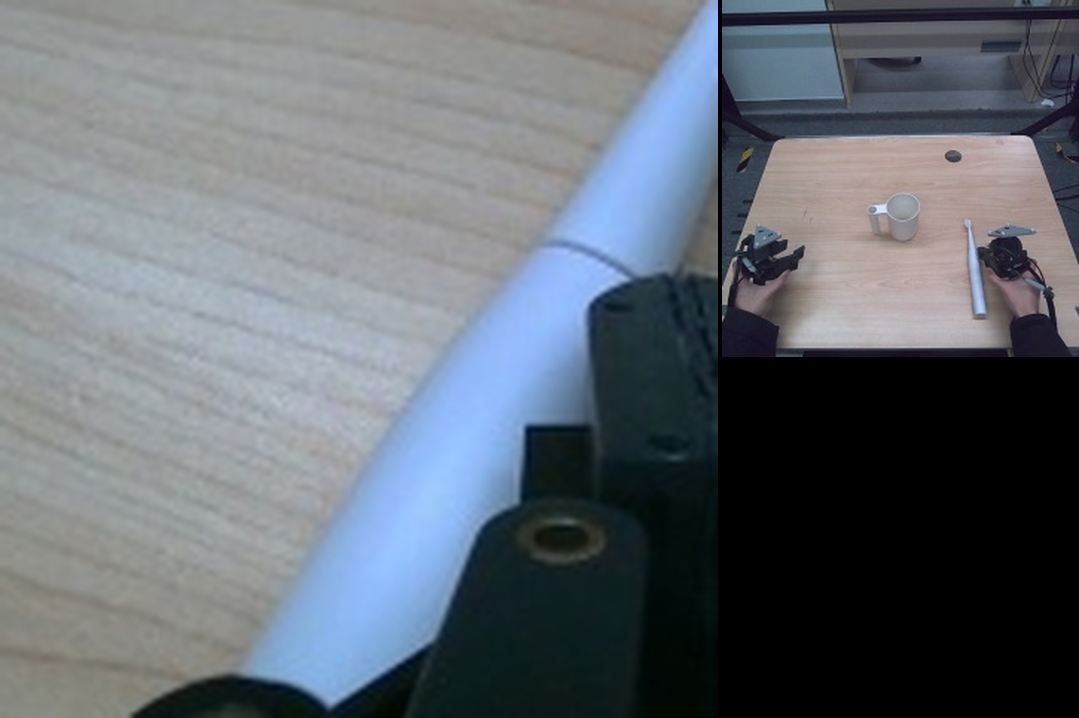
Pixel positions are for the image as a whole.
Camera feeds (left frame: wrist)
Operator: How do the spot at [230, 17] and the toothbrush at [631, 230] compare, which is closer to the camera?
a. the toothbrush at [631, 230]
b. the spot at [230, 17]
Robot: a
Operator: Assess if the spot at [621, 681] is at a larger distance from the camera than the spot at [453, 275].
a. Yes
b. No
Robot: b
Operator: please estimate depth for the spot at [546, 541]
a. 0.139 m
b. 0.071 m
Robot: b
Operator: Looking at this photo, would you say the spot at [219, 185] is nearer to the camera than the spot at [259, 616]?
a. Yes
b. No
Robot: b
Operator: Work out how far the spot at [344, 235] is from the camera's viewpoint.
a. 0.972 m
b. 0.143 m
c. 0.271 m
d. 0.513 m
Robot: b
